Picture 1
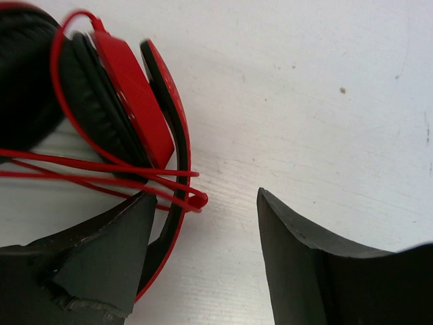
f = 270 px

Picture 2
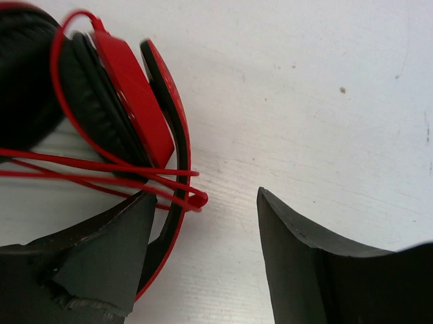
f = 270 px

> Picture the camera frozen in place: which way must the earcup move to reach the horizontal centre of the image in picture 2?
right
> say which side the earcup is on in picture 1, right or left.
left
